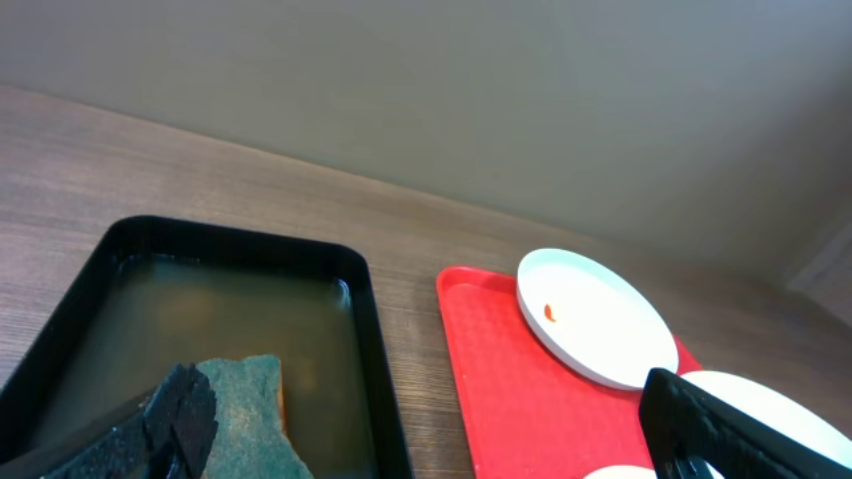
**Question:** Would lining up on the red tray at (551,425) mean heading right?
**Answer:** Yes.

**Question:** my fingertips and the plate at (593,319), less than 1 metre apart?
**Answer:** Yes.

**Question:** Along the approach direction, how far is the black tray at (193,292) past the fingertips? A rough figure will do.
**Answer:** The gripper's remaining advance to be level with the black tray at (193,292) is 20 centimetres.

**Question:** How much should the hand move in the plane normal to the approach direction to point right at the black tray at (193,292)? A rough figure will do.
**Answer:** The sideways and vertical offset from the gripper's axis to the black tray at (193,292) is 17 centimetres to the left and 10 centimetres down.

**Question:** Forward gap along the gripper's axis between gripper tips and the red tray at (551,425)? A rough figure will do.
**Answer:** In the gripper's forward direction, the gap from the tips to the red tray at (551,425) measures 17 centimetres.

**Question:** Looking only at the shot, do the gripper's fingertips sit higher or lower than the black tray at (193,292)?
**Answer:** The gripper's fingertips are lower in the shot.

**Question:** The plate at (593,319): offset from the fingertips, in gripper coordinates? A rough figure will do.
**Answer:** The fingertips will meet the plate at (593,319) after a gripper-frame move of 18 centimetres to the right, 21 centimetres down and 32 centimetres forward.

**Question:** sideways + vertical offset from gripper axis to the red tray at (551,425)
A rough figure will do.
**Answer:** To center the red tray at (551,425) on the tool axis, the gripper moves 10 centimetres to the right and 20 centimetres down.

